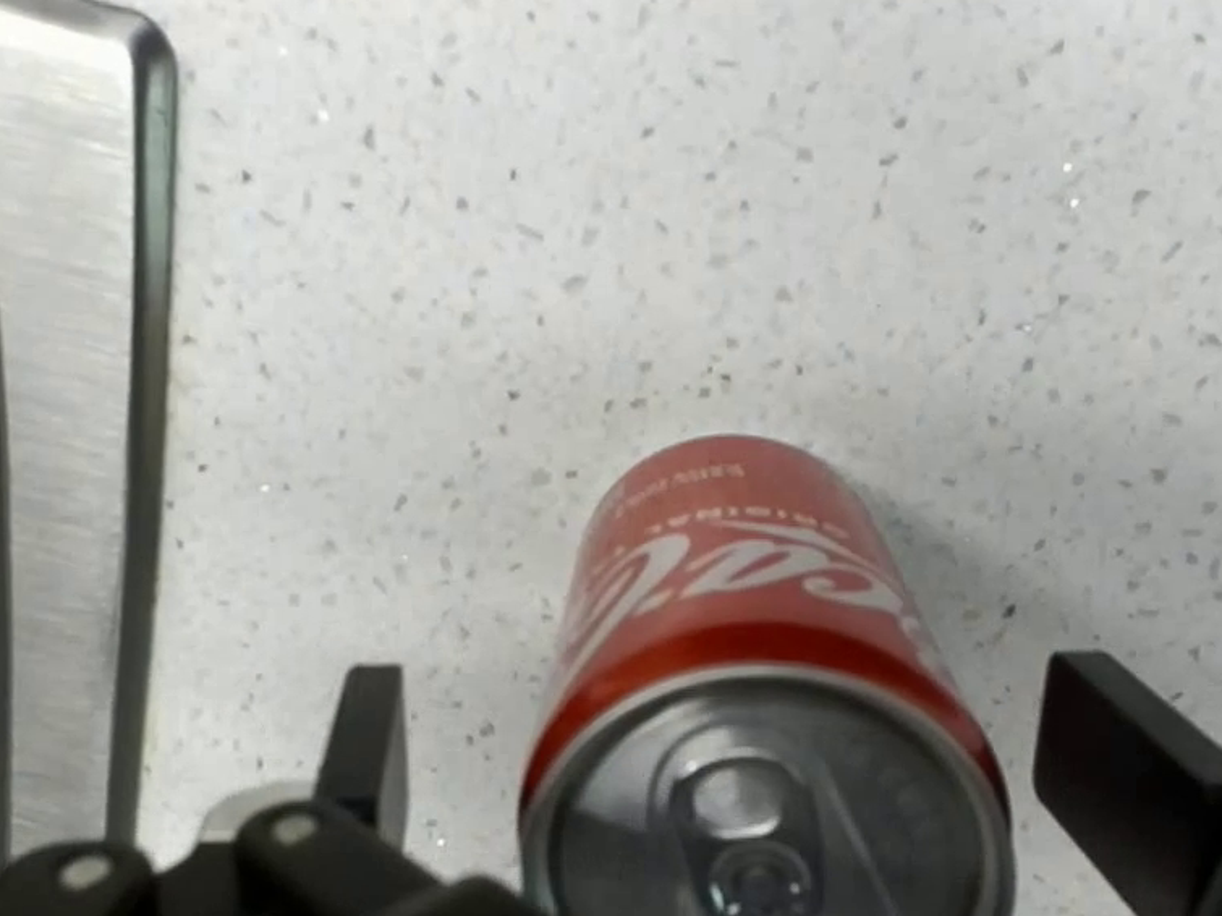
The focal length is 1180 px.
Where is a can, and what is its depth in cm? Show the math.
Location: (766, 790)
Endpoints: (544, 719), (956, 690)
Apparent size = sqrt((956 - 544)^2 + (719 - 690)^2) = 413 px
True size ≈ 4.6 cm
Distance = focal length * true size / apparent size = 1180 * 4.6 / 413 = 13.1 cm
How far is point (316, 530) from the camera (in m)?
0.237
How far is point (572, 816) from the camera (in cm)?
13.4
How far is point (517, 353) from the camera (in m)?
0.219
